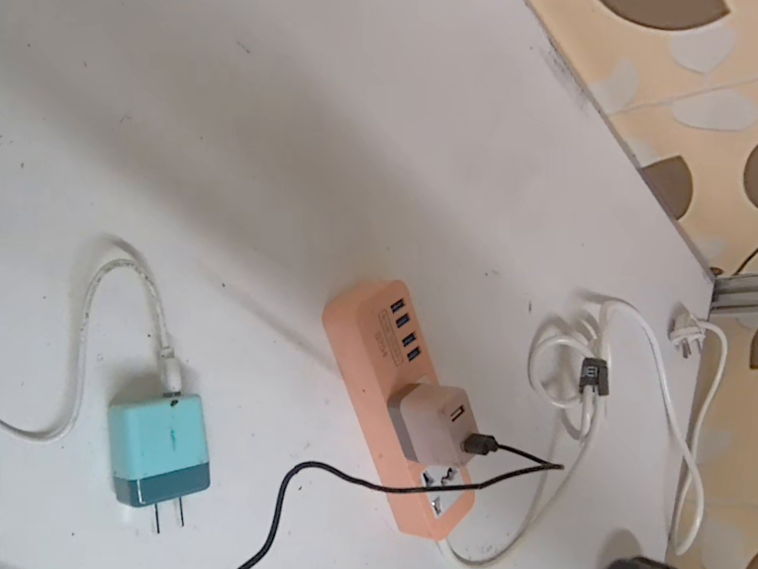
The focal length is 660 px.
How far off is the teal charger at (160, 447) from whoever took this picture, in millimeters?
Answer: 308 millimeters
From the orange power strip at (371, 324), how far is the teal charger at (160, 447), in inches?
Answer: 5.6 inches
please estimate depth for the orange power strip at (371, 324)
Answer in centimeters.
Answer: 39.3 centimeters
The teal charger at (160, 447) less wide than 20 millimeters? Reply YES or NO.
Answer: NO
